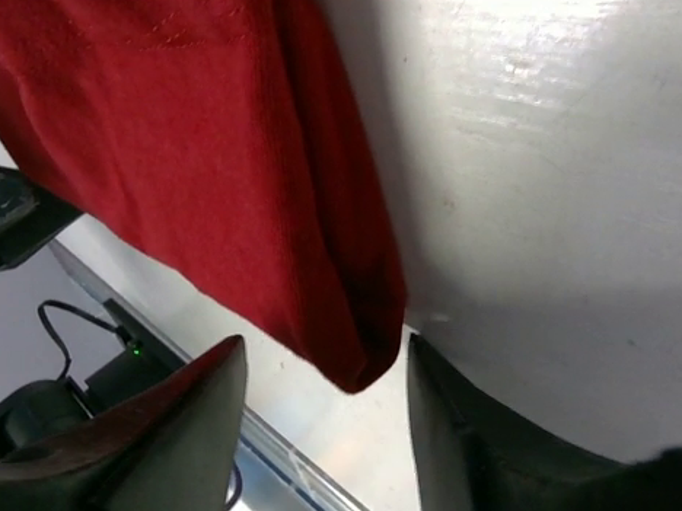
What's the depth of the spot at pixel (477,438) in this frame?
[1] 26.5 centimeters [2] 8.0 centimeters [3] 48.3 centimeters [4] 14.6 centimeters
2
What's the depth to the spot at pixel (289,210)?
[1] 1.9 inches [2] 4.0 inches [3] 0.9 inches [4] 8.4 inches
2
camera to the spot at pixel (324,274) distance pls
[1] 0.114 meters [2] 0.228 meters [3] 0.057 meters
1
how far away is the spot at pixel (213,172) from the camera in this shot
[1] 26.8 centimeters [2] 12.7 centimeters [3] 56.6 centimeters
2
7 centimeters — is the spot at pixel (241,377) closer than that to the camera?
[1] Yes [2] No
2
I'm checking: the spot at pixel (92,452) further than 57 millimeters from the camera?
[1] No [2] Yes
2
